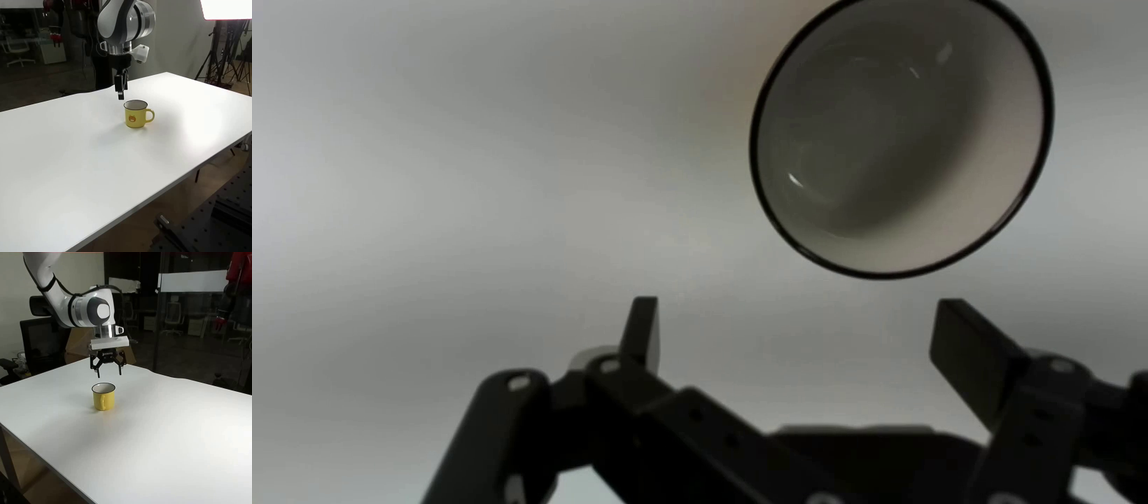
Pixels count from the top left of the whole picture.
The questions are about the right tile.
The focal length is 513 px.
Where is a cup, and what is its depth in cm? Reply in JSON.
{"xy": [882, 140], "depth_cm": 24.1}
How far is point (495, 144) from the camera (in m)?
0.261
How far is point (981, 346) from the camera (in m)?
0.133
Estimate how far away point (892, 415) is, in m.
0.294
